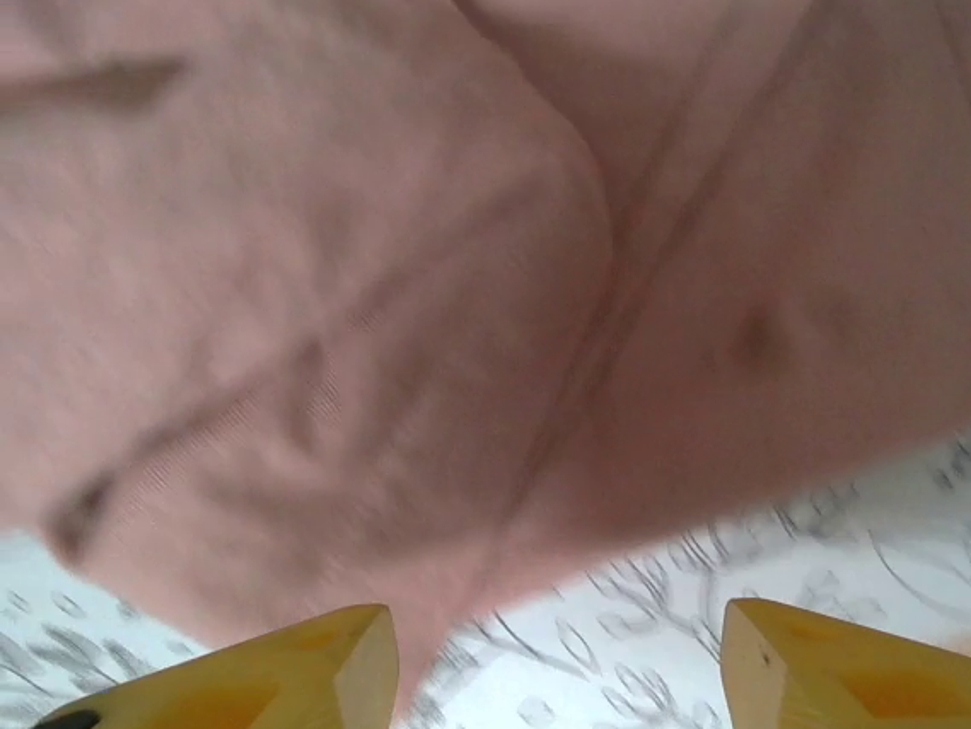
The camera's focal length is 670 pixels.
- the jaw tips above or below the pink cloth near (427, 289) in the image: Below.
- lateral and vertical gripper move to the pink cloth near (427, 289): 1.0 inches left and 1.2 inches up.
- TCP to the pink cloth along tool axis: 2.4 inches.
